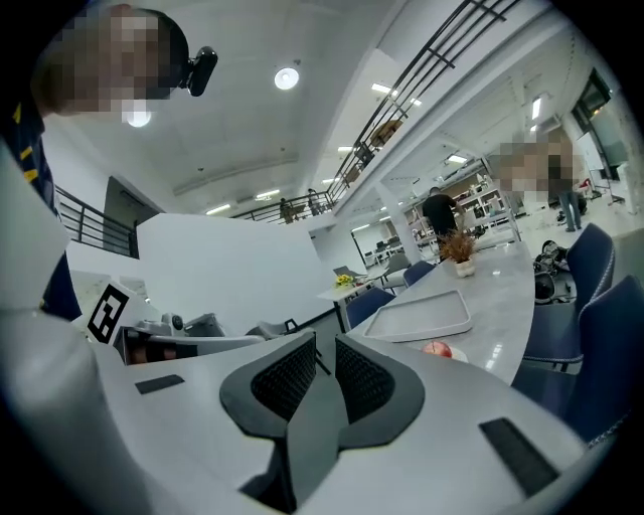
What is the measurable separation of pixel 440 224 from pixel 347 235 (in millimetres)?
4086

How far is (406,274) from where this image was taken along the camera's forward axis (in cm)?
98.9

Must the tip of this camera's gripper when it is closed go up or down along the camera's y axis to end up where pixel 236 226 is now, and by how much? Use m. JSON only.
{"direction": "up", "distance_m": 0.747}

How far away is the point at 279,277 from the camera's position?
3.02m

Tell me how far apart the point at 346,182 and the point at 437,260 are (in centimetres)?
344.0

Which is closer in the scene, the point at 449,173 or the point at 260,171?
the point at 449,173

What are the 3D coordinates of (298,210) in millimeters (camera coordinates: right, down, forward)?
(-868, -1751, 5102)

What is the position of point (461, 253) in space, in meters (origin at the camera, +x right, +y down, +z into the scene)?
(0.690, -0.035, 0.607)

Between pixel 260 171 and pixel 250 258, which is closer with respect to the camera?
pixel 250 258

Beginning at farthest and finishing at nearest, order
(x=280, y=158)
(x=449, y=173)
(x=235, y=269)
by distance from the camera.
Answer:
(x=280, y=158), (x=449, y=173), (x=235, y=269)

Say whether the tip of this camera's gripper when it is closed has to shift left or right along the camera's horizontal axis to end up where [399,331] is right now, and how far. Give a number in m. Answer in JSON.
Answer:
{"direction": "right", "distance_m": 0.290}

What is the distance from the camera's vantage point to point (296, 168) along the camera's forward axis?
5776 mm

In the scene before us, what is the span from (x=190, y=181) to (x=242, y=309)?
16.970ft

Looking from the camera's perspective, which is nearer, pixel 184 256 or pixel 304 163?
pixel 184 256

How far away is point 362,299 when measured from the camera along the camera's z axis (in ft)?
2.96

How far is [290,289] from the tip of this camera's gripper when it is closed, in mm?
3096

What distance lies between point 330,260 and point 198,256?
4.03m

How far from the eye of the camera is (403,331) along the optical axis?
0.49 meters

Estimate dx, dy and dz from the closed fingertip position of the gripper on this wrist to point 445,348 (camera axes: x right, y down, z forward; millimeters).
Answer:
(275, 140, 147)

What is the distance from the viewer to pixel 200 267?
236.5cm

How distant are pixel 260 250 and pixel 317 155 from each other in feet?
13.14

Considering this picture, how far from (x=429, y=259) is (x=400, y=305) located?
10.089ft

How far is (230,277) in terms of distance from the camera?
2.59 metres

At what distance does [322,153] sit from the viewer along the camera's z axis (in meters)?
4.45

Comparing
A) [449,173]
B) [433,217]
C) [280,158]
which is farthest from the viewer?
[280,158]

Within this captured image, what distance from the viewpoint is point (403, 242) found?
322.1 cm

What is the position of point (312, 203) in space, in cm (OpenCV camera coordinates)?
(-38.0, -200.4, 511.0)
